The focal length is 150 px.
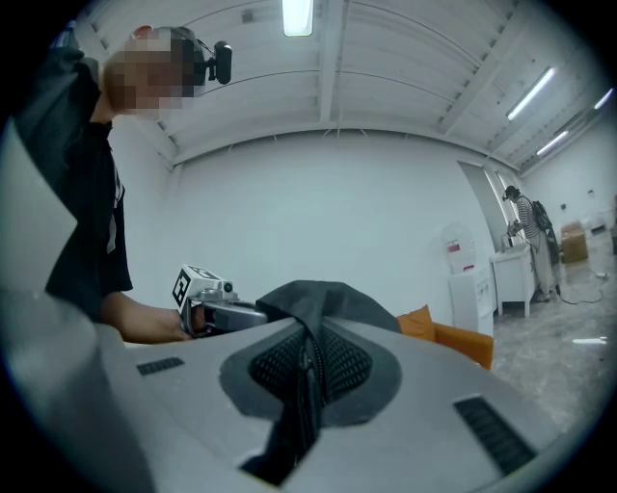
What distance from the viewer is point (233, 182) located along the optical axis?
133.7 cm

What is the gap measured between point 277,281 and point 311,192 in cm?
85.5

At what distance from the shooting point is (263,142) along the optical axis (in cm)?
147.6

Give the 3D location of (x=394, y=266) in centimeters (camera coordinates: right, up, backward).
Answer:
(70.1, -19.1, -115.9)

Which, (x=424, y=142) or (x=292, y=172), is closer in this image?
(x=292, y=172)

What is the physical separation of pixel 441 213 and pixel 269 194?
6.025 ft

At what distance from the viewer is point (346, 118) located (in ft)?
4.30

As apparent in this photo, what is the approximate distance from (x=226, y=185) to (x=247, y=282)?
40.45 inches

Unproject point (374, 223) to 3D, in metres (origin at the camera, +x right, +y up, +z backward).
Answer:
(0.547, 0.184, -1.248)

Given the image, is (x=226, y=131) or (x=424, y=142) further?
(x=424, y=142)

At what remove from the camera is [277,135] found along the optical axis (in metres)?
1.50

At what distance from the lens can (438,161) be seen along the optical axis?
4.935 feet

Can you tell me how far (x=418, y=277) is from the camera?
113.4 centimetres

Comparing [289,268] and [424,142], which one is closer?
[289,268]

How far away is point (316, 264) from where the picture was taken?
1.16m

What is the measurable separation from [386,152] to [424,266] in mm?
1354

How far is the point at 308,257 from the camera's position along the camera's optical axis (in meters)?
1.17
